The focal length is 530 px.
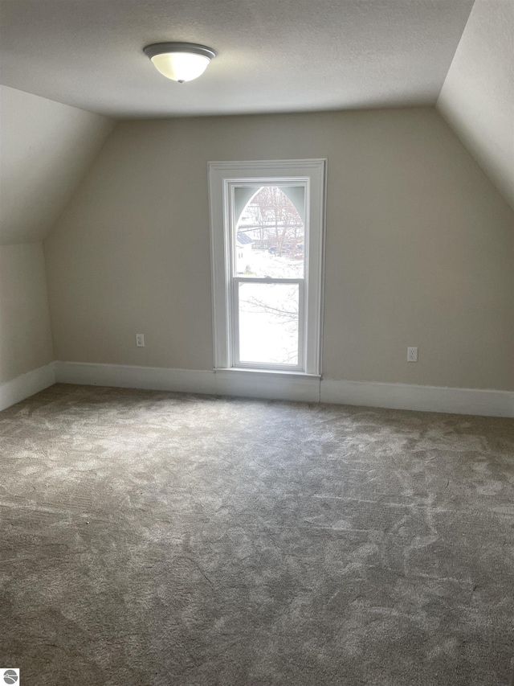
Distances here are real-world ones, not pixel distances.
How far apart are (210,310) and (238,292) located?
27 centimetres

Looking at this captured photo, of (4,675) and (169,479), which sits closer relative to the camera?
(4,675)

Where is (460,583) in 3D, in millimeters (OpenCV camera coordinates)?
(858, 1012, 2238)

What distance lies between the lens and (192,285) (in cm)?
435

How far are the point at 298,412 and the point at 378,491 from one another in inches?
47.5

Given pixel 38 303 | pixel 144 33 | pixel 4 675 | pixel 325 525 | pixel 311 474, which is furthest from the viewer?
pixel 38 303

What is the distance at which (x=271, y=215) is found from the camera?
4160mm

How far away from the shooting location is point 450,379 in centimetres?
402

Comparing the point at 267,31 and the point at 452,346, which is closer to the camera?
the point at 267,31

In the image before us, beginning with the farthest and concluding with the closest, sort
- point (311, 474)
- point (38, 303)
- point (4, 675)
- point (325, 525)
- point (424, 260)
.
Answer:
point (38, 303) → point (424, 260) → point (311, 474) → point (325, 525) → point (4, 675)

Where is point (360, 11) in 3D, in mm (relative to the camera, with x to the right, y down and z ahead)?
(369, -1183, 1900)

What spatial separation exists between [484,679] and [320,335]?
106 inches

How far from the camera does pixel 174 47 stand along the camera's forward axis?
229 centimetres

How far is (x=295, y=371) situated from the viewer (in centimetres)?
435

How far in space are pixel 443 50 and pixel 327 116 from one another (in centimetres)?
153

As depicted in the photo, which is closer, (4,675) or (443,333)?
(4,675)

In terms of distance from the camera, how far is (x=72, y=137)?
3.84 m

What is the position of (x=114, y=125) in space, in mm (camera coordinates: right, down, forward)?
(-1110, -1694, 4137)

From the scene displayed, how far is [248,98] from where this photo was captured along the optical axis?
131 inches

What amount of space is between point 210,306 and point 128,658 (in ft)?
9.35

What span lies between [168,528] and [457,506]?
1.51 meters

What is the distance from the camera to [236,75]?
2785 mm

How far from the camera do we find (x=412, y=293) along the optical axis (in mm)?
3939
